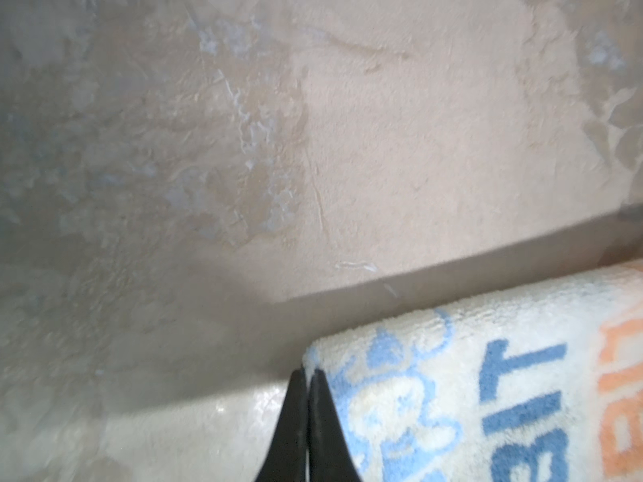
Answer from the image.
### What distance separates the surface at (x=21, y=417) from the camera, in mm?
94 mm.

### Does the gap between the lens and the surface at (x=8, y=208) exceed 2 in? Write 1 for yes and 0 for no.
1

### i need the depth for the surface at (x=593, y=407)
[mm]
138 mm.

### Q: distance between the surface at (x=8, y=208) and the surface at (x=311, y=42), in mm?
119 mm.

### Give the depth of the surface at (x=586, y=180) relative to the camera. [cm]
13 cm.

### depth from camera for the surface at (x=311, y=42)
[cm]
10 cm.

